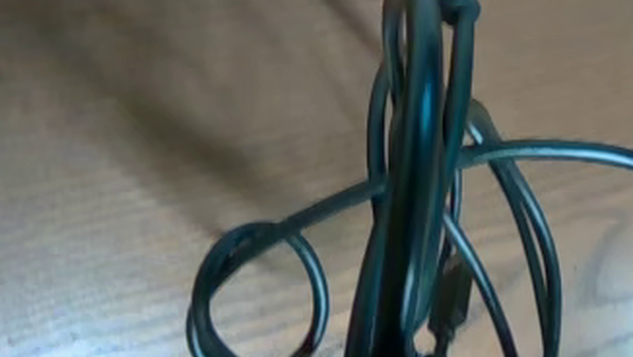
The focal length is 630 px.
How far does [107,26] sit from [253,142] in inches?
2.97

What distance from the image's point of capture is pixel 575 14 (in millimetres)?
367

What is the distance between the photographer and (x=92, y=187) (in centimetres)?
25.4

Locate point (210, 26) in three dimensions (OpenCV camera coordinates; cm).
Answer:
(-4.5, -6.6, 27.6)

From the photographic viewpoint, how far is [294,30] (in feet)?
0.958

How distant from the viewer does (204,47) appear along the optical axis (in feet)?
0.901

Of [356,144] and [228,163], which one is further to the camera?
[356,144]

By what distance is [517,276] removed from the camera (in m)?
0.340

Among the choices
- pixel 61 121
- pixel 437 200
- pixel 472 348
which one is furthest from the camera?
pixel 472 348

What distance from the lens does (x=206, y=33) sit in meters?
0.275

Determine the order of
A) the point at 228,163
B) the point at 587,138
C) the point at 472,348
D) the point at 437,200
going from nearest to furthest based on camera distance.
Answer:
the point at 437,200
the point at 228,163
the point at 472,348
the point at 587,138

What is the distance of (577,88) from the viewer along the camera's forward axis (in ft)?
1.199

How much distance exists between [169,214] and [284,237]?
0.158ft

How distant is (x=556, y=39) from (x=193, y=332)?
0.848ft

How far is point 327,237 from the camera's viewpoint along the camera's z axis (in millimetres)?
294

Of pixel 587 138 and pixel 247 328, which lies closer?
pixel 247 328

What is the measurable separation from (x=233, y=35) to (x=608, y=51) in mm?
240

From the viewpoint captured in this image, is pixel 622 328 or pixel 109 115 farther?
pixel 622 328

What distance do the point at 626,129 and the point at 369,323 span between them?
351 millimetres

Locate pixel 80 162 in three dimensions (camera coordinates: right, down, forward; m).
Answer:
(-0.091, -0.006, 0.253)

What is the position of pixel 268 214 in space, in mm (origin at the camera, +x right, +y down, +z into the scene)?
(-20, 16, 283)

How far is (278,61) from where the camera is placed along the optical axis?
288 mm

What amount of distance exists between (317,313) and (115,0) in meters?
0.156
